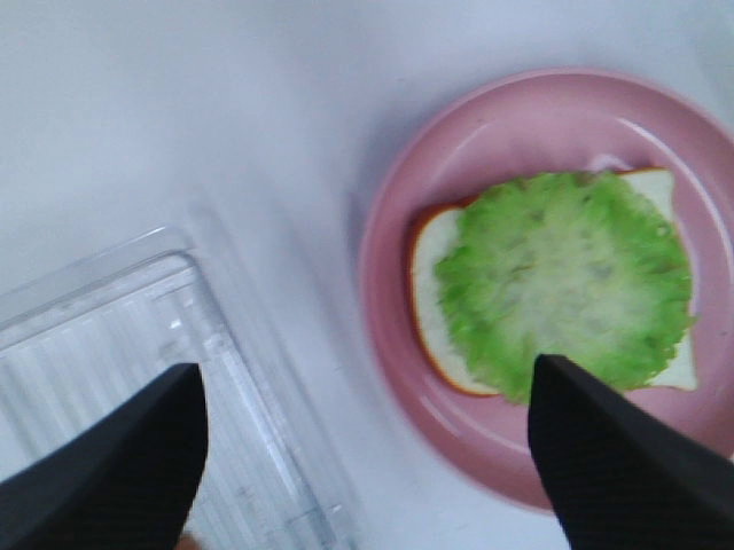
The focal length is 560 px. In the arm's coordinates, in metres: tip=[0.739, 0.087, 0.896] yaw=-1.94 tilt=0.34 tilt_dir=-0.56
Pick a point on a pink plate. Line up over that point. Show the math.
Pink plate: at (567, 119)
Going straight down, the gripper lands at: (335, 303)
Error right in the image: about 0.113 m
Error up in the image: about 0.094 m
Image right, in the arm's axes = (cos(yaw), sin(yaw)) = (cos(-1.94), sin(-1.94)) = (-0.361, -0.933)
Image up, in the arm's axes = (-sin(yaw), cos(yaw)) = (0.933, -0.361)
Move = error right * image right + error up * image up = 0.113 * (-0.361, -0.933) + 0.094 * (0.933, -0.361) = (0.047, -0.139) m
Target = tip + move = (0.739, 0.087) + (0.047, -0.139) = (0.786, -0.052) m
Length of the move = sqrt(0.047^2 + (-0.139)^2) = 0.147 m
Lined up before moving (within 0.02 m)? 0.147 >= 0.02, so no
